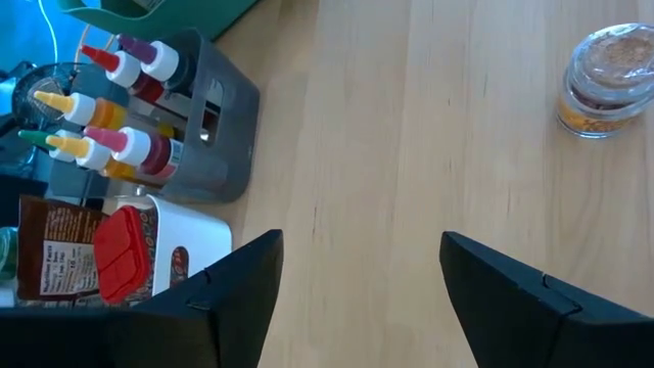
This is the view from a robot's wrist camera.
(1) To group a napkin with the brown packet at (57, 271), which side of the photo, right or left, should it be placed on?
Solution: Left
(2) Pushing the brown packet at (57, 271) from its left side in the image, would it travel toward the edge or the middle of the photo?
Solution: The middle
